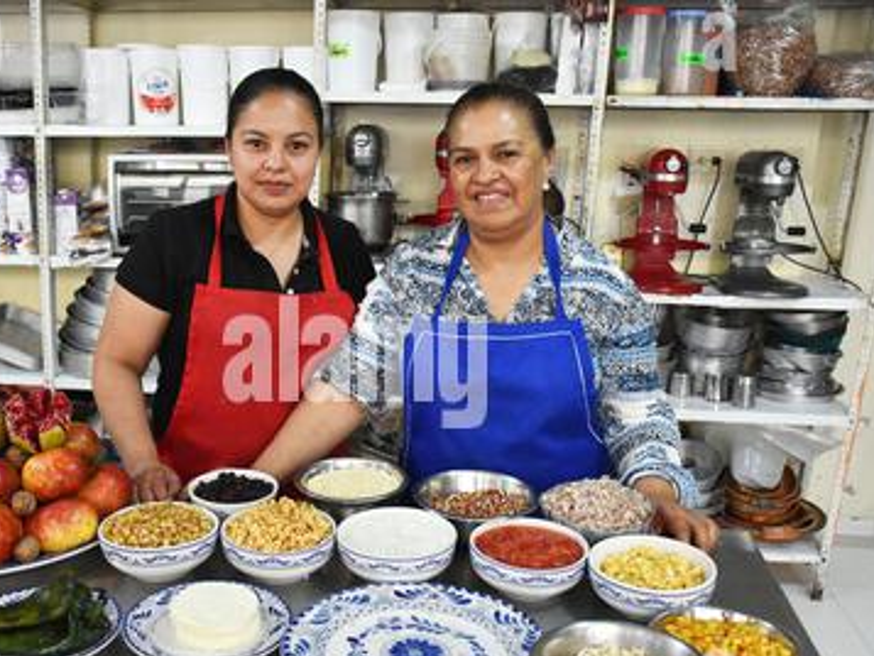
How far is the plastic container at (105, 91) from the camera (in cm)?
348.0
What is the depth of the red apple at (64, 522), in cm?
167.2
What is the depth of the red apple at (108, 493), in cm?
174.9
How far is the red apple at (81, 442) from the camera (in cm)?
183.8
